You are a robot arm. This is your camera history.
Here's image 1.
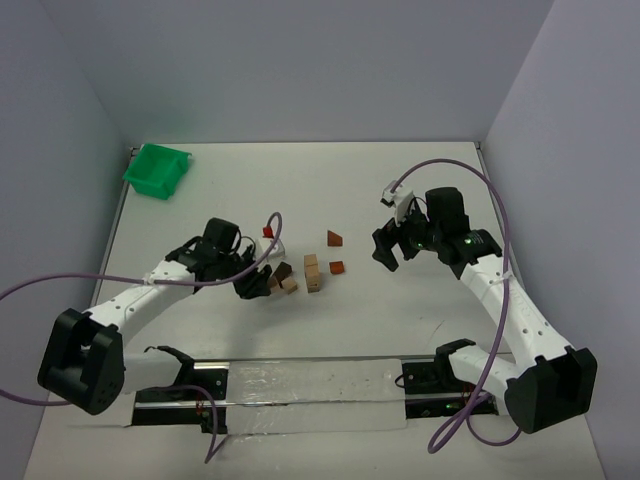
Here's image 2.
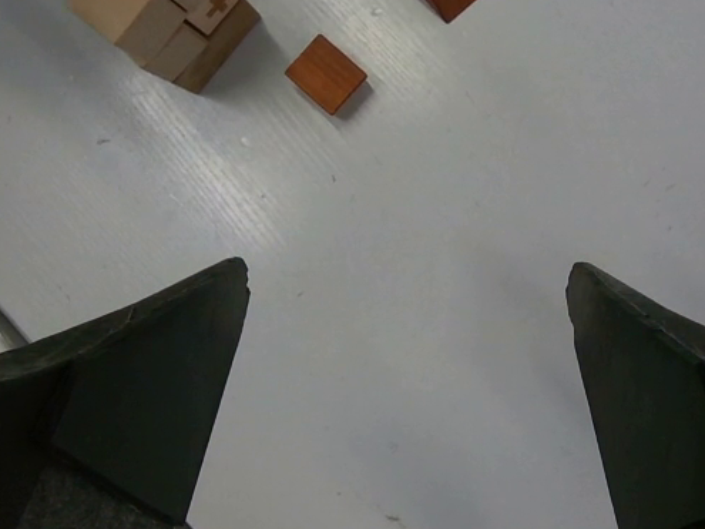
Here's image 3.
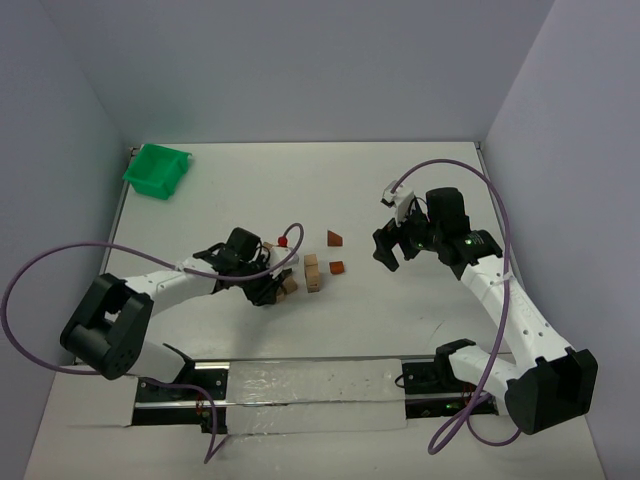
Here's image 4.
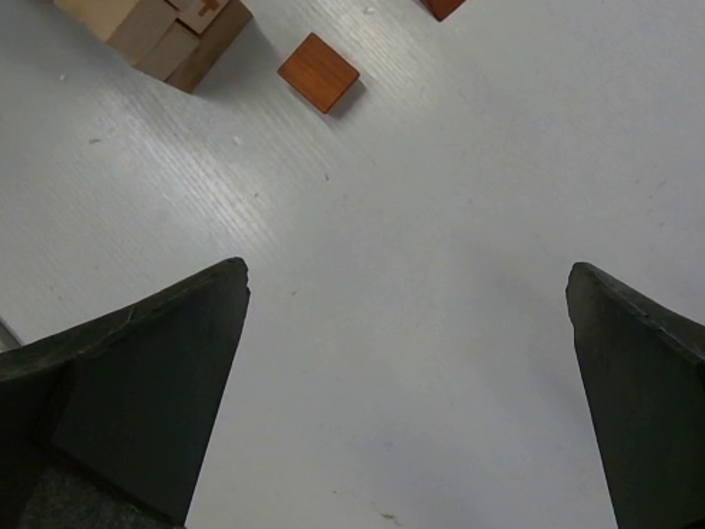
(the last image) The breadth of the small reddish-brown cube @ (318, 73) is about 4 centimetres.
